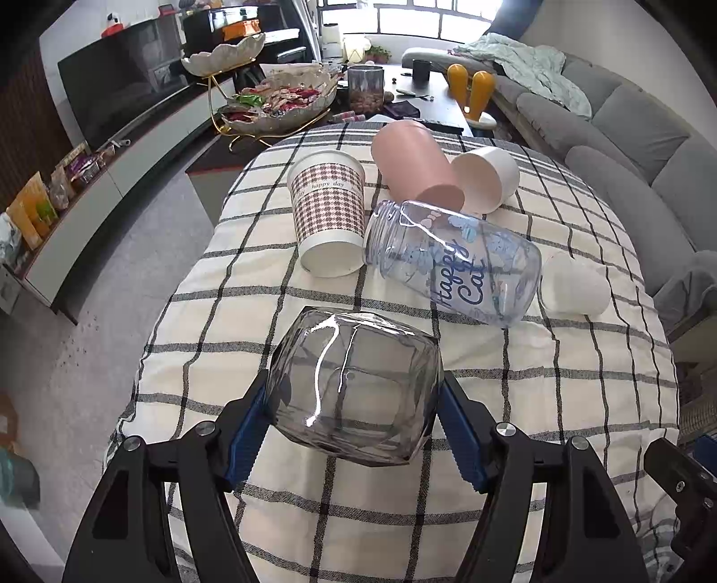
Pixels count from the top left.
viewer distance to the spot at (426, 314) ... 20.8 centimeters
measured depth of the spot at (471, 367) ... 18.2 centimeters
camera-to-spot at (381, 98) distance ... 59.8 centimeters
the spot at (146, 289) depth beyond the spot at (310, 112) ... 38.9 centimeters
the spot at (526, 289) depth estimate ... 15.5 centimeters
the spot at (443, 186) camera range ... 21.0 centimeters
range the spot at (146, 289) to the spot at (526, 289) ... 115.8 centimeters
